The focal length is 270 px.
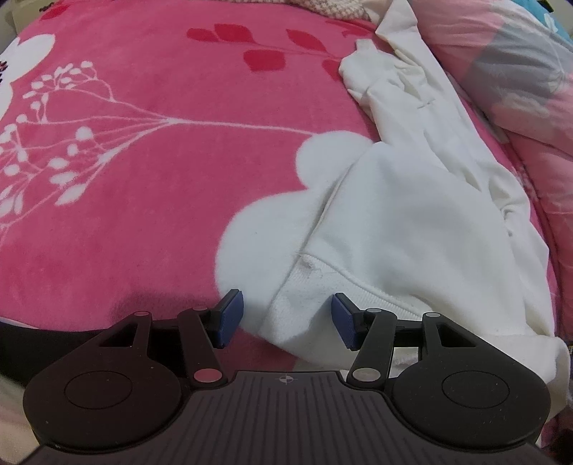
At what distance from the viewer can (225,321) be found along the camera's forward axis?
10.3 centimetres

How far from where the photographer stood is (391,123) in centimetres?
20.8

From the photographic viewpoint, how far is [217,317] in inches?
3.97

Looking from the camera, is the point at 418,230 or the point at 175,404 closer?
the point at 175,404

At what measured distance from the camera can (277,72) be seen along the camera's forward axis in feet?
0.735

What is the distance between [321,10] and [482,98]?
29.9 centimetres

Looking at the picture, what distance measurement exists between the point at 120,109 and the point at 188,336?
0.181 m

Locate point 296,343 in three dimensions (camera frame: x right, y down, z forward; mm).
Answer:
(5, 57, 132)

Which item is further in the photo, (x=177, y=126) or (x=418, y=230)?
(x=177, y=126)

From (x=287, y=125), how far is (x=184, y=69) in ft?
0.359

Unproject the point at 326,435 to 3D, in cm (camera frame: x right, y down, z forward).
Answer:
(0.8, 4.0, 4.2)

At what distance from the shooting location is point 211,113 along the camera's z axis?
186 millimetres

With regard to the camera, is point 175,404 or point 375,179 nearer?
point 175,404

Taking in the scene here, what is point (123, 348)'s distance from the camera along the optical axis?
65 millimetres

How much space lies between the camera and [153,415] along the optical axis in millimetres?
44

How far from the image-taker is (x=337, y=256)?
134 mm

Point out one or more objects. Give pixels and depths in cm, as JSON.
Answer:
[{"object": "white cotton sweatshirt", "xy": [411, 221], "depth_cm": 12.6}]

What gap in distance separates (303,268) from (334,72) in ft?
0.741
